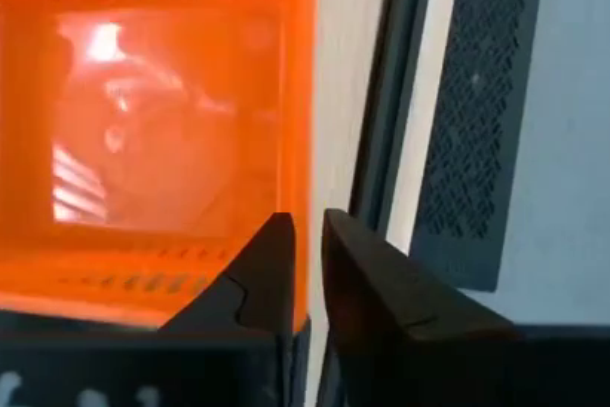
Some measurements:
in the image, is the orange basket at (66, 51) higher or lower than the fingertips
The orange basket at (66, 51) is higher in the image.
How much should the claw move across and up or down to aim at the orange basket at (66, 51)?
Shift 98 mm to the left and 22 mm up.
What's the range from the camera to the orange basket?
The orange basket sits about 215 mm away.
